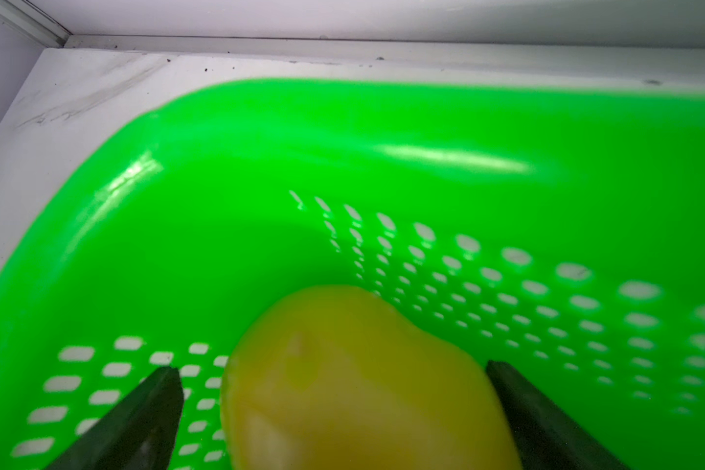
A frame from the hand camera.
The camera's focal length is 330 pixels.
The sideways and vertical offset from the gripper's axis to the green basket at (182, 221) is 3.8 centimetres left and 4.1 centimetres up.
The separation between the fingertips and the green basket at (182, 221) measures 5.8 centimetres.
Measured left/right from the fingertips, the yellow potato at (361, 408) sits 0.9 centimetres right.
